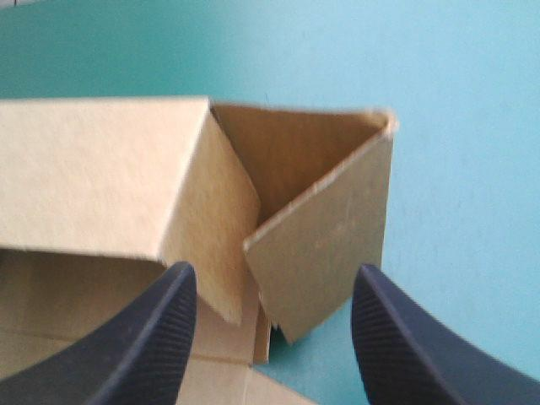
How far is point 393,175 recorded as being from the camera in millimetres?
390

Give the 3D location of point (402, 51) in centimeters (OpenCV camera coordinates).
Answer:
(14.1, -13.9, 44.5)

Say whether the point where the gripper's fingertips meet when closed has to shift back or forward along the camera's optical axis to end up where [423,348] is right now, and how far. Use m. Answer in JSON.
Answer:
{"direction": "back", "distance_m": 0.045}

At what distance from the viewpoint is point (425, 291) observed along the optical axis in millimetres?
345

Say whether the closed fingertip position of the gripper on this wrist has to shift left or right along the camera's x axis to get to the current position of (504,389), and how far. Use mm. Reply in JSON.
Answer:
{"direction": "right", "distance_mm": 34}

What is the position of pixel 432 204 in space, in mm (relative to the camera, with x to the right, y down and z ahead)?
(145, 19, 372)

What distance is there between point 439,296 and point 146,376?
0.313 m

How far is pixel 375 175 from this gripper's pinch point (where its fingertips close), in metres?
0.121

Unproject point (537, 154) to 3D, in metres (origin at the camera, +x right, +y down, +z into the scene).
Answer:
(0.238, -0.025, 0.372)

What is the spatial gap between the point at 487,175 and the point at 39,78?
52.7 cm

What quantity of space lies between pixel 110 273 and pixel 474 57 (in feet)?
1.373

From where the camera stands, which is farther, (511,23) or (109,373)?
(511,23)

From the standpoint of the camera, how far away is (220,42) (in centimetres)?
50.0

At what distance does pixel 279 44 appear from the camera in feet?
1.578

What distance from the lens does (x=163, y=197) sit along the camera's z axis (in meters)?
0.216

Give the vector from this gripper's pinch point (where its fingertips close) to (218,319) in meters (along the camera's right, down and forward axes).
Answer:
(-0.046, 0.087, 0.243)

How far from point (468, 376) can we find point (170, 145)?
7.59 inches

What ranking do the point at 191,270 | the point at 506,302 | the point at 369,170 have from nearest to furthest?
the point at 191,270, the point at 369,170, the point at 506,302

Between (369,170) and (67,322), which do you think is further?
(67,322)

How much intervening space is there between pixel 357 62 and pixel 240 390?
0.338 m

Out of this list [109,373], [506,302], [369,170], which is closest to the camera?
[109,373]

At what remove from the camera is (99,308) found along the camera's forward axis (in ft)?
1.275

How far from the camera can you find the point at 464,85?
0.414 metres

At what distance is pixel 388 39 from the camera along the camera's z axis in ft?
1.492

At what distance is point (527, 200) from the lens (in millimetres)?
358

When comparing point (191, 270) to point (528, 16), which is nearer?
point (191, 270)

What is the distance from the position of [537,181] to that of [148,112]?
32.6cm
